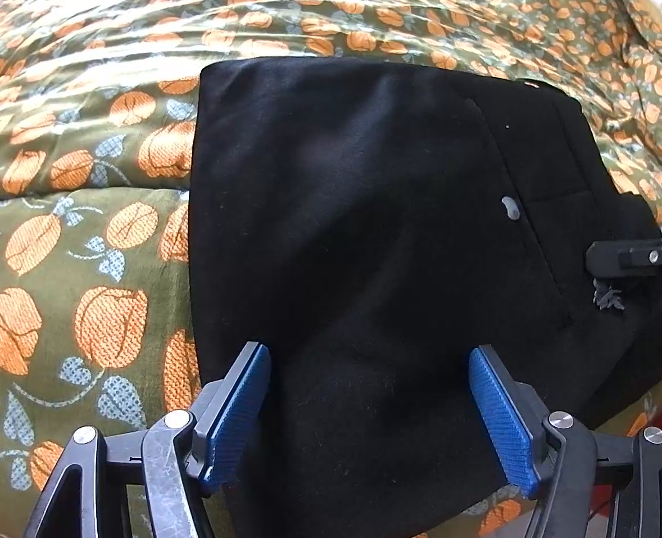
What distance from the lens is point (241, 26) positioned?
0.287 meters

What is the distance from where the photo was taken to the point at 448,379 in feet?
0.408

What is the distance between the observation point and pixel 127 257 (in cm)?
13.9

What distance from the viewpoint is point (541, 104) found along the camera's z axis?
18.2 centimetres

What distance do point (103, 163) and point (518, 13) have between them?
0.934 m

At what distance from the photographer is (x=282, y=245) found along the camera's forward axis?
5.21 inches

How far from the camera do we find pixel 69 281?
0.407 feet

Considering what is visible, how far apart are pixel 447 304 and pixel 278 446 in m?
0.085

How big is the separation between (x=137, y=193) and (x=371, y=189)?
0.404ft

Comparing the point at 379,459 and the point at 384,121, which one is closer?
the point at 379,459

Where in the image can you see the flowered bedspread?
(64, 225)

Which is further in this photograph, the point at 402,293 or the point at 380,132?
the point at 380,132

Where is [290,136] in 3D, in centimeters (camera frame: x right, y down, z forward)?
(-2.0, -6.1, 15.1)

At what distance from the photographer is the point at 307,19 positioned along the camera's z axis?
317 mm

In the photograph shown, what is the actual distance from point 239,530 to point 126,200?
15.9 cm

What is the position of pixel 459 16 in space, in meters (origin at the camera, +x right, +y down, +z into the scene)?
(0.224, -0.465, 0.480)

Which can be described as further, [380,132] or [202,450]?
[380,132]

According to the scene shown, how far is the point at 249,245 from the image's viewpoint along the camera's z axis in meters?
0.132
